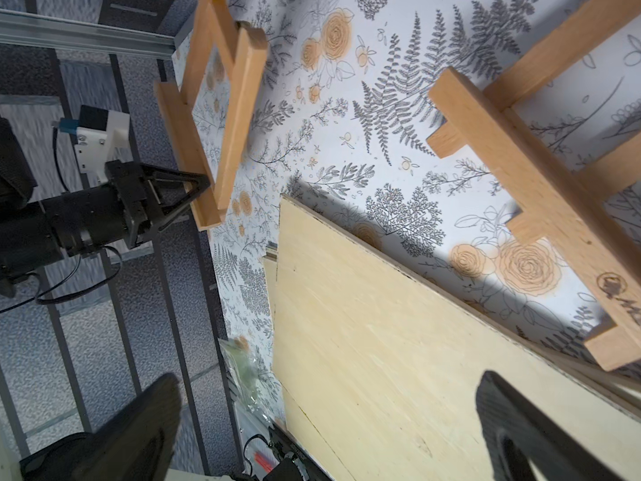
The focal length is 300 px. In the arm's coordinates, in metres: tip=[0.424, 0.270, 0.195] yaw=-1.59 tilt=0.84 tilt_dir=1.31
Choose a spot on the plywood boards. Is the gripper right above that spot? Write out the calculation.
Plywood boards: at (403, 365)
Spot straight below the gripper: (518, 244)
Error right in the image ≈ -0.073 m
Error up in the image ≈ -0.135 m
Image right, in the arm's axes = (cos(yaw), sin(yaw)) = (cos(-1.59), sin(-1.59)) = (-0.019, -1.000)
Image up, in the arm's axes = (-sin(yaw), cos(yaw)) = (1.000, -0.019)
Move = error right × image right + error up × image up = -0.073 × (-0.019, -1.000) + (-0.135) × (1.000, -0.019) = (-0.134, 0.076) m
Target = tip + move = (0.424, 0.270) + (-0.134, 0.076) = (0.290, 0.346) m
Distance to move = √((-0.134)² + 0.076²) = 0.154 m
Lined up (within 0.02 m)? 0.154 ≥ 0.02, so no
